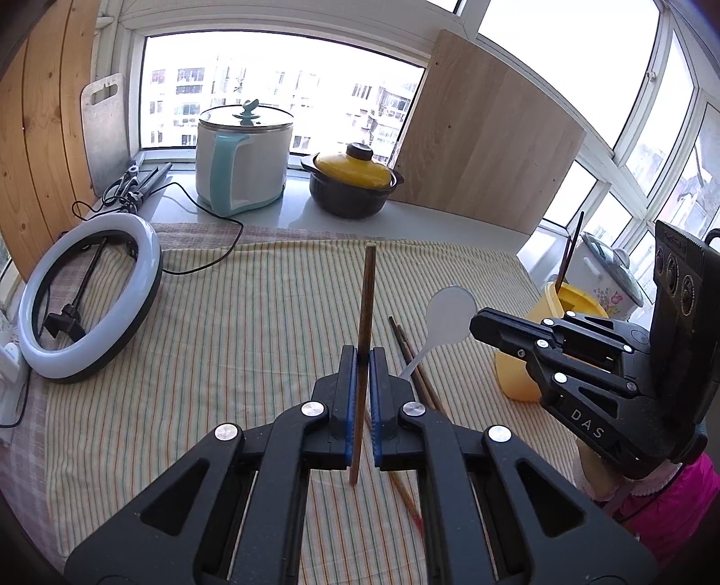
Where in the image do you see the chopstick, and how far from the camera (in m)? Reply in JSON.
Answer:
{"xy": [363, 355], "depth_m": 0.123}

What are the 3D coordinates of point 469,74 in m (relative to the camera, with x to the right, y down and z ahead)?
(0.218, -0.425, 0.407)

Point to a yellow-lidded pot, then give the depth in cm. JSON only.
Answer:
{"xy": [353, 180], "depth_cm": 44.1}

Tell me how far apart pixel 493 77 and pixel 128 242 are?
2.376ft

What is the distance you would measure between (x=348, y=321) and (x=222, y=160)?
272 mm

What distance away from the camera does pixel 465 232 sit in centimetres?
60.8

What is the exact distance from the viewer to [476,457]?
65mm

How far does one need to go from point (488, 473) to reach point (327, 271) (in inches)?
13.40

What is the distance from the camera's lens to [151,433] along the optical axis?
171 millimetres

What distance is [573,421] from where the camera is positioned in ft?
0.303

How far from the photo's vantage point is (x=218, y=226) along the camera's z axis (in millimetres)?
379

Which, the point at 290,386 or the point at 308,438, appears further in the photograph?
the point at 290,386

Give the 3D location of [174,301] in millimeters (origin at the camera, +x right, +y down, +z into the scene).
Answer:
(-218, 19, 271)

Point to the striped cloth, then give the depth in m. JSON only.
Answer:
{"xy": [234, 341], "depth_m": 0.268}

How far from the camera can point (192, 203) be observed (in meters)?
0.402

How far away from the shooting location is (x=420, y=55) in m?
0.397

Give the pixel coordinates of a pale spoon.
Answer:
(443,317)

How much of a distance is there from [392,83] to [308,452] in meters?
0.650

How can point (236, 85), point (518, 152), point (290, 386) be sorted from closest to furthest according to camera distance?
point (290, 386), point (236, 85), point (518, 152)

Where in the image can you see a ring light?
(88, 296)

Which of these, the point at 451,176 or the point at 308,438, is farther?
the point at 451,176

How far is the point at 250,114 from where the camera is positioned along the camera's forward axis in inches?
14.11
